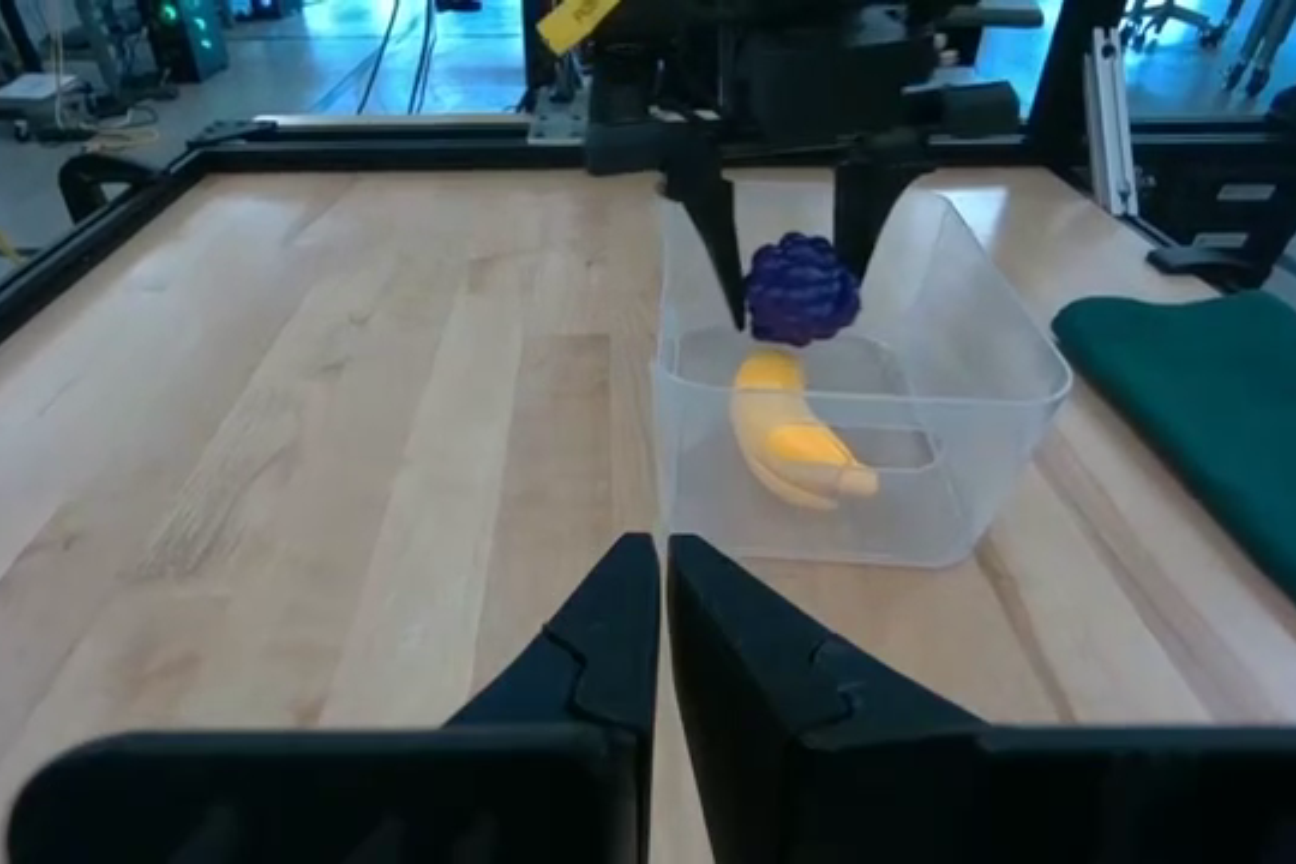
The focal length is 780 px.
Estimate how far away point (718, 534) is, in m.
0.300
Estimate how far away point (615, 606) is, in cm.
8.2
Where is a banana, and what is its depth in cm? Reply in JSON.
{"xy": [798, 457], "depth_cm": 26.7}
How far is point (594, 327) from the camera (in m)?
0.440
